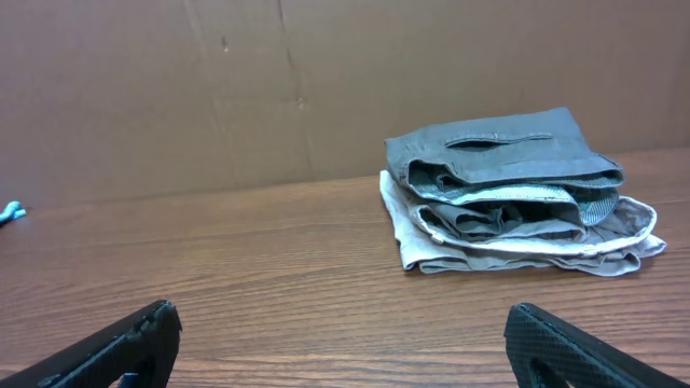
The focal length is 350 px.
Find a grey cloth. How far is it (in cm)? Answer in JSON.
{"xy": [458, 160], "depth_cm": 41.0}
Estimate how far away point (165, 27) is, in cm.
54.7
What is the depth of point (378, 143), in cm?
62.9
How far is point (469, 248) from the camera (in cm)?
36.8
